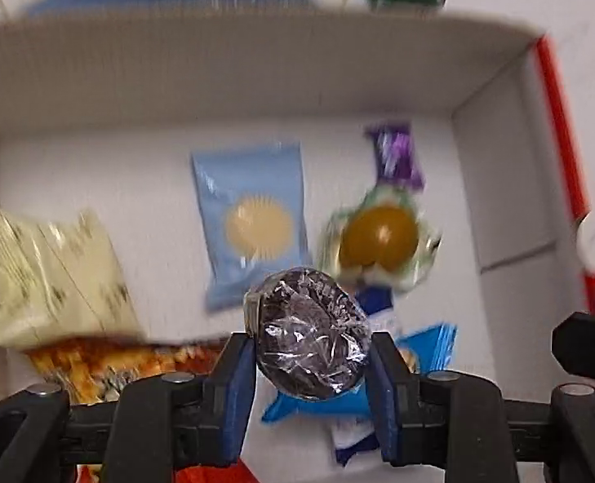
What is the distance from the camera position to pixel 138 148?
0.324m

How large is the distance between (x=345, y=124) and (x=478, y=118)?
79 millimetres

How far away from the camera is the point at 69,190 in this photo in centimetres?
31.1

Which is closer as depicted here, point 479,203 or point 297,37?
point 297,37

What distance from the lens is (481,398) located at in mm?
96

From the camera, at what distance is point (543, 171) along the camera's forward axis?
28.5 cm

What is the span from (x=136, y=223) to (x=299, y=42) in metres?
0.128

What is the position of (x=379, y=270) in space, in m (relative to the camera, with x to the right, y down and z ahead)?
(0.043, 0.016, 0.323)

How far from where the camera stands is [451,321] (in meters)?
0.349

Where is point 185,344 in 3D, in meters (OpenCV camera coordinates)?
(-0.049, 0.046, 0.264)

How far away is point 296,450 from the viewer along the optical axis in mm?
313

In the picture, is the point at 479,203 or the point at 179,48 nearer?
the point at 179,48

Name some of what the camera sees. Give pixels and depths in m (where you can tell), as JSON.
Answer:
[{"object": "cream packet", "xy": [47, 284], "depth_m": 0.252}, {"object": "orange packet", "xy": [121, 365]}, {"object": "light blue packet", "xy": [249, 223], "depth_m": 0.315}, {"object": "purple candy", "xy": [396, 155], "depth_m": 0.352}]

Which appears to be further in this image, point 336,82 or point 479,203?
point 479,203

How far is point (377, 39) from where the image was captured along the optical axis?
10.72 inches

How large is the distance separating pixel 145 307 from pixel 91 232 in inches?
2.27

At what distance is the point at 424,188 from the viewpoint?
36.0 cm

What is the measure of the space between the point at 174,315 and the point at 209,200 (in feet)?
0.207
